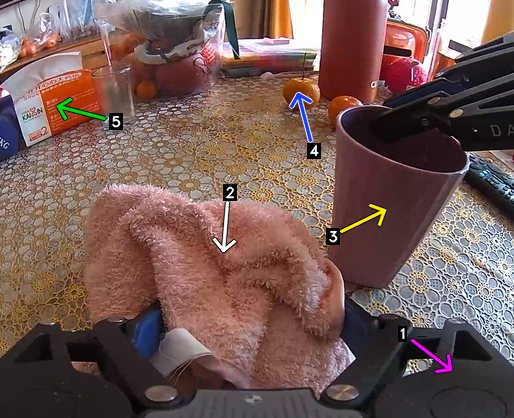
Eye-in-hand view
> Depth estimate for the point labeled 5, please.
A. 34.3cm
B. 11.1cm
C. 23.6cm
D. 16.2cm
A.
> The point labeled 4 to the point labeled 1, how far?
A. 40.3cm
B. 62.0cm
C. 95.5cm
A.
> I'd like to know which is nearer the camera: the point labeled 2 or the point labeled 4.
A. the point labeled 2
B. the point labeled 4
A.
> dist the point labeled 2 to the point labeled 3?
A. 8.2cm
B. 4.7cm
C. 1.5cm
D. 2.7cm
A.
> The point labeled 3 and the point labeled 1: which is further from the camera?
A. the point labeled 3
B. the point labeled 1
A.
